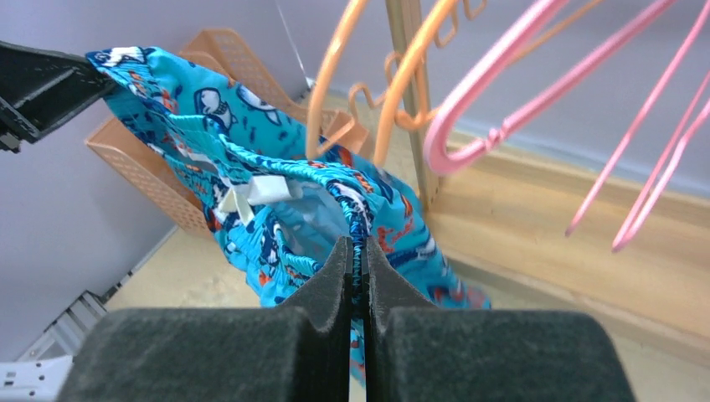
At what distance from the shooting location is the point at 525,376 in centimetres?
3.1

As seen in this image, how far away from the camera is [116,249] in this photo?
0.77m

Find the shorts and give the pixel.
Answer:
(252,167)

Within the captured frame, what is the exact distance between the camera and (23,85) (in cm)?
24.9

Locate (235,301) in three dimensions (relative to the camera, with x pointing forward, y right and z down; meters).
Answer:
(0.665, -0.231, 0.172)

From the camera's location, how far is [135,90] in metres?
0.27

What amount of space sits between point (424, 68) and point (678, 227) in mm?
483

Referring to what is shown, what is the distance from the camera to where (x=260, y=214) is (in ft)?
0.74

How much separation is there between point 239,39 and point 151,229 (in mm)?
462

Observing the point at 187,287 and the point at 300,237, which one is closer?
the point at 300,237

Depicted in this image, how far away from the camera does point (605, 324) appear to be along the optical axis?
0.50 m

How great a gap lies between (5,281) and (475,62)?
928 mm

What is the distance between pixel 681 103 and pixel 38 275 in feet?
3.68

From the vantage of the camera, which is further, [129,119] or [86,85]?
[129,119]

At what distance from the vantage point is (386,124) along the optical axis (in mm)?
383

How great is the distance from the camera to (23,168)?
0.59 m

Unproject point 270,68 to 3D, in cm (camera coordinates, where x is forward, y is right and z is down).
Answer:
(93.2, -23.4, -35.7)

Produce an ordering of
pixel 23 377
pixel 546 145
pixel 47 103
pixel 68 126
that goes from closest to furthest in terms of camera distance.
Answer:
1. pixel 47 103
2. pixel 23 377
3. pixel 68 126
4. pixel 546 145
